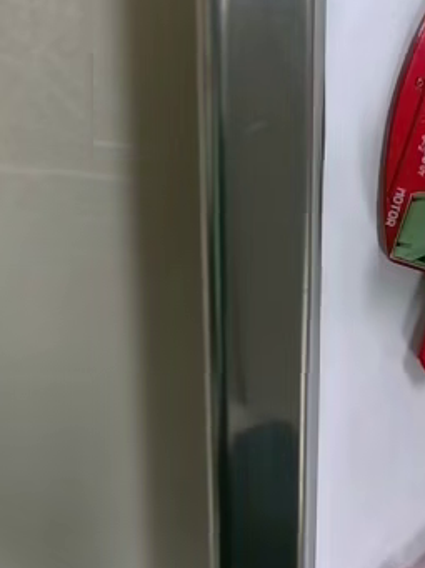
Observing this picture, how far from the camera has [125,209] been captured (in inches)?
4.49

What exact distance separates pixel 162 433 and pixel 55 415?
0.02 metres

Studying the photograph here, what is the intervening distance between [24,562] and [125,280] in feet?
0.18

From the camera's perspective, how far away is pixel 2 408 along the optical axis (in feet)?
0.37

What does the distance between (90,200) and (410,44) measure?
0.224 feet

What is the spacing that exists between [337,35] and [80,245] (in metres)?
0.06

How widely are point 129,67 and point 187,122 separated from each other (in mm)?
12

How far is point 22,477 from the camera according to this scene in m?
0.12

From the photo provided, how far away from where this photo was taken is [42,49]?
10.8cm

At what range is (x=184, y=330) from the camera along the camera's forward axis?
0.12m

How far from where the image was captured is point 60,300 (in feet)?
0.37

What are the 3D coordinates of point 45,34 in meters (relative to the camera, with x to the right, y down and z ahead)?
(-0.025, -0.037, 0.108)

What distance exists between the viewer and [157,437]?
0.12 m

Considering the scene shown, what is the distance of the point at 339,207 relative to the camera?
0.13 meters

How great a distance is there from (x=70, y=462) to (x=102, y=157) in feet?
0.17

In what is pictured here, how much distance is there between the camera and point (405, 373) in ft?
0.45

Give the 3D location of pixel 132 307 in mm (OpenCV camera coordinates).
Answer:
(-14, 4, 116)

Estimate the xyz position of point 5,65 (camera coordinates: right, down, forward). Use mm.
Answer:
(-31, -33, 107)
